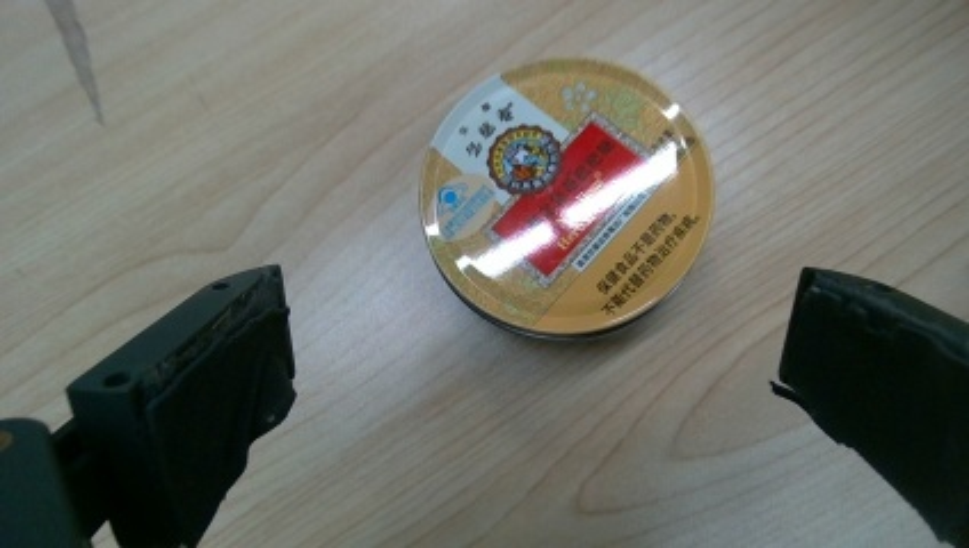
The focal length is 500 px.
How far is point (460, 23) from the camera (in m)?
0.159
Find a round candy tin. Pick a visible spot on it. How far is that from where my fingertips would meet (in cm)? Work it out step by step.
Where the fingertips would meet: at (529, 302), depth ≈ 11.2 cm
Round candy tin: at (567, 188), depth ≈ 11.8 cm
Ahead = object depth - fingertip depth = 11.8 - 11.2 = 0.6 cm
Right of the fingertips ≈ 1.0 cm
Down from the fingertips ≈ -2.7 cm
Straight-line distance = √(ahead² + right² + down²) = √(0.6² + 1.0² + (-2.7)²) = 2.9 cm
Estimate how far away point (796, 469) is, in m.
0.119
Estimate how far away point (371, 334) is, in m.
0.141
